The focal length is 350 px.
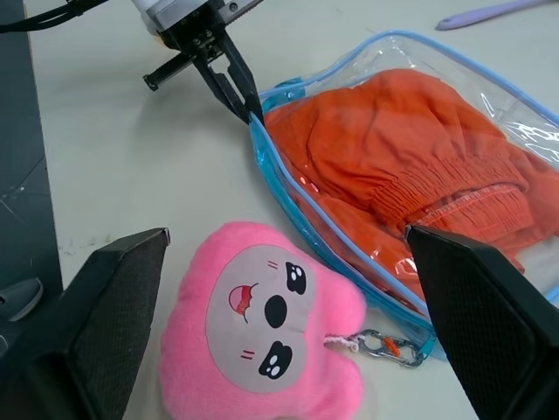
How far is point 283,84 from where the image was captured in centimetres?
32.0

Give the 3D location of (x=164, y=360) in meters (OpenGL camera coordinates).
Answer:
(-0.048, -0.066, -0.151)

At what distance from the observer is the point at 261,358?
0.491 feet

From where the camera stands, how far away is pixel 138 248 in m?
0.081

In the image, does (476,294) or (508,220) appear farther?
(508,220)

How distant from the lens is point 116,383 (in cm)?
6.9

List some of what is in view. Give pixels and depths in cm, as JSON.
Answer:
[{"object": "pink plush charm", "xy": [262, 338], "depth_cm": 15.3}]

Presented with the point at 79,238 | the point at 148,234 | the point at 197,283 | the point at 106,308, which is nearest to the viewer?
the point at 106,308

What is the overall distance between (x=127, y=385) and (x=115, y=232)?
190mm

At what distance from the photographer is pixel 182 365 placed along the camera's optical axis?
14.6 centimetres

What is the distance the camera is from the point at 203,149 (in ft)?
0.974

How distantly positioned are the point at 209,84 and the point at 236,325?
0.193 metres

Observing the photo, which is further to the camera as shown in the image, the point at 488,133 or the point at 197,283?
the point at 488,133

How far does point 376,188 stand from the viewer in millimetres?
234

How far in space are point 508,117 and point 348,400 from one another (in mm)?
276

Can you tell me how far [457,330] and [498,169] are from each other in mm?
208

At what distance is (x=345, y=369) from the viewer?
0.172m

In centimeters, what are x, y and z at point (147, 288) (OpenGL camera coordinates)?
(-3.2, -2.0, -8.6)
